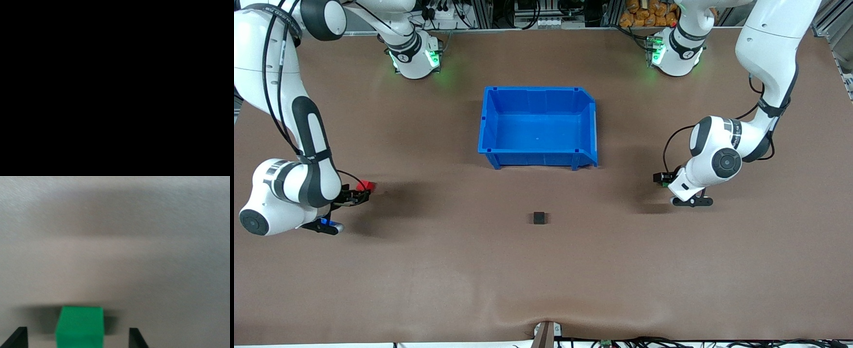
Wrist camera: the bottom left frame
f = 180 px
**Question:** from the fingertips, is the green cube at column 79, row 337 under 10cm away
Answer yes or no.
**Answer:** yes

